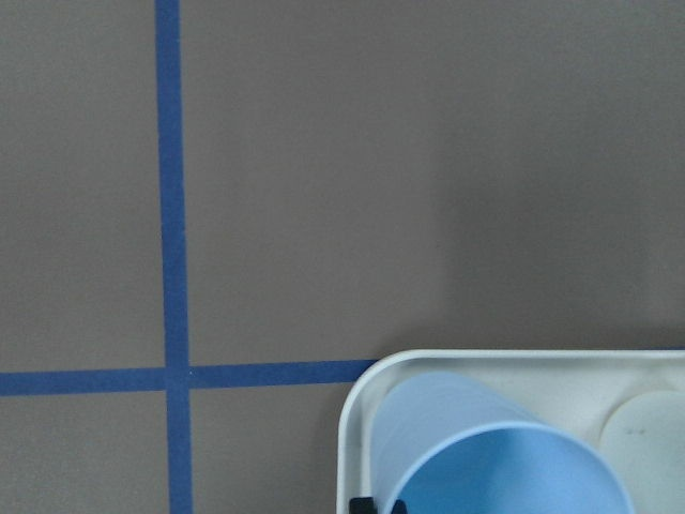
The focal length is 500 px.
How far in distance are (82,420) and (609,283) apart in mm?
241

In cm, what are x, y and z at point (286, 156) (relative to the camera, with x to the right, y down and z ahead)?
(-2.4, -4.4, 21.3)

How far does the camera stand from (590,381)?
0.747 ft

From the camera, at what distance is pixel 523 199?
0.729ft

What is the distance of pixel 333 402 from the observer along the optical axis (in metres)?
0.221

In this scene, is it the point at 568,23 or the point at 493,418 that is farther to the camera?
the point at 568,23

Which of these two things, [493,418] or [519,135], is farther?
[519,135]

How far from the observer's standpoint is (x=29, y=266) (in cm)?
20.7

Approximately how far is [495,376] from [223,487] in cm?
13.0

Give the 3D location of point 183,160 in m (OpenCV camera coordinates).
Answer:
(-0.067, -0.042, 0.209)

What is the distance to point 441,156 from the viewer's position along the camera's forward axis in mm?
218

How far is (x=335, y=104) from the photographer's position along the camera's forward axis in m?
0.213

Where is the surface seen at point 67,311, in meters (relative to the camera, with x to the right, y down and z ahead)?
(-0.116, 0.022, 0.209)

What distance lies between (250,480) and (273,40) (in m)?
0.190

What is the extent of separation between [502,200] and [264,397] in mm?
136

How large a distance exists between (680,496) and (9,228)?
1.056 ft

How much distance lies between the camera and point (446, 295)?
0.729 feet

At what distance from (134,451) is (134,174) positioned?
0.119 metres

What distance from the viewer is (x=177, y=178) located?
209mm

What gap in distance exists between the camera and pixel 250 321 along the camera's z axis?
0.216 metres
